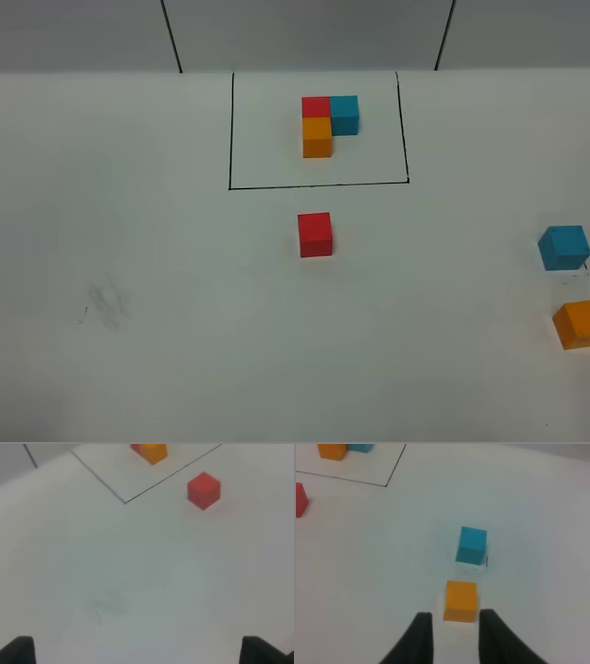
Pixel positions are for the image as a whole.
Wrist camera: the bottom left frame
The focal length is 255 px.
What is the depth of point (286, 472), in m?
0.52
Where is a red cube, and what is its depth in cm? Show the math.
Position in the image: (203, 490)
Endpoints: (194, 477), (213, 503)
Size in pixels = sqrt((213 - 194)^2 + (503 - 477)^2) = 32 px
Real size: about 6.3 cm
Depth = focal length * real size / size in pixels = 255 * 6.3 / 32 = 50.2 cm
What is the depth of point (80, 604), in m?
0.46
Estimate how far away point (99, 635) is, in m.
0.42
